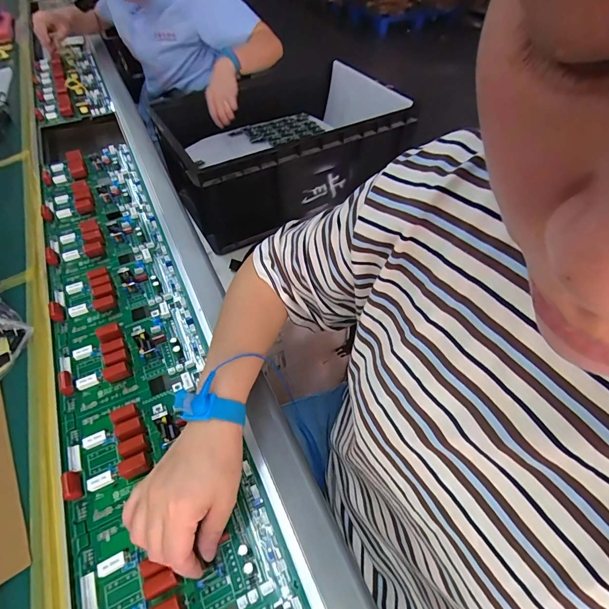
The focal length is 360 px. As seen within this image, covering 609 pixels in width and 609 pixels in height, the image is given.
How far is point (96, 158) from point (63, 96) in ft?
1.084

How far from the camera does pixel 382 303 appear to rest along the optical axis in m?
0.286

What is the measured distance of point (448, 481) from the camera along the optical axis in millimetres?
229

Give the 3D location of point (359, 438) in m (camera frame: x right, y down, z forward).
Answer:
(0.046, 0.112, 0.300)

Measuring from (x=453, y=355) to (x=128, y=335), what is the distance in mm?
407

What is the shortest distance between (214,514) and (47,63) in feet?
4.262

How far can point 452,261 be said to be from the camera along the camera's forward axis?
0.237 meters

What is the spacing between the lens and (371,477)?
30.1cm

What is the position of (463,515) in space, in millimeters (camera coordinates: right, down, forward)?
(98, 130, 222)

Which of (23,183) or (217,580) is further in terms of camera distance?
(23,183)

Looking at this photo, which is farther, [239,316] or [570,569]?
[239,316]

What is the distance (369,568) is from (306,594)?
86mm

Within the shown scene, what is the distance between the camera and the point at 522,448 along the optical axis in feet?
0.648

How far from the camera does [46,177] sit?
0.679 m

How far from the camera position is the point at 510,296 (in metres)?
0.207

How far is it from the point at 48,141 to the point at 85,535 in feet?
3.178

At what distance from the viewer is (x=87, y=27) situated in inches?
42.15

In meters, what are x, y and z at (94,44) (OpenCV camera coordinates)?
(-0.673, -0.832, 1.150)

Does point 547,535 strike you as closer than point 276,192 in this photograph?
Yes

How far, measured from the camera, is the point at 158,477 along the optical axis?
0.963ft

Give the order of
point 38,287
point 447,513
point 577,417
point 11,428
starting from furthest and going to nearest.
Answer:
point 38,287 > point 11,428 > point 447,513 > point 577,417

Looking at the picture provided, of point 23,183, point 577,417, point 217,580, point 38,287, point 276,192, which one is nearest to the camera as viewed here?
point 577,417

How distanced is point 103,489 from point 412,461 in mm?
306
